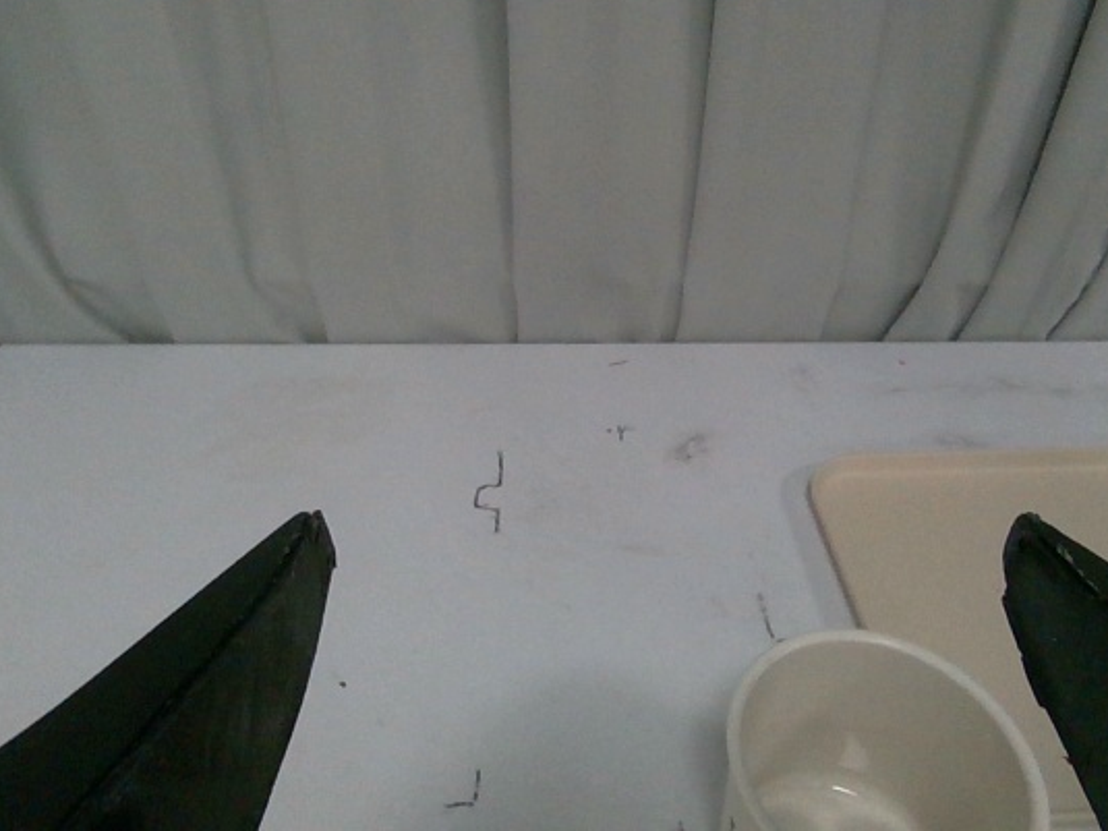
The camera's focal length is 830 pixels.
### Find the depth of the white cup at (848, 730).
31.9 centimeters.

